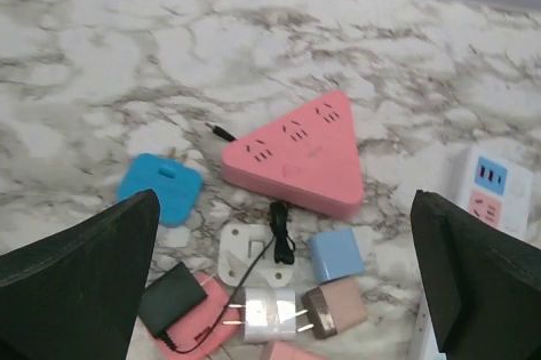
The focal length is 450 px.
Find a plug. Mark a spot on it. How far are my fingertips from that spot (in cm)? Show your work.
Where the fingertips would meet: pixel (287, 203), depth ≈ 14.9 cm
Plug: pixel (333, 305), depth ≈ 37.8 cm
Ahead = object depth − fingertip depth = 37.8 − 14.9 = 22.9 cm
Right of the fingertips ≈ 2.8 cm
Down from the fingertips ≈ 11.6 cm
Total distance = √(ahead² + right² + down²) = √(22.9² + 2.8² + 11.6²) = 25.8 cm
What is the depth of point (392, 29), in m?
0.574
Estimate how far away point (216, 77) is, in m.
0.482
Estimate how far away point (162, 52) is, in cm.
48.1
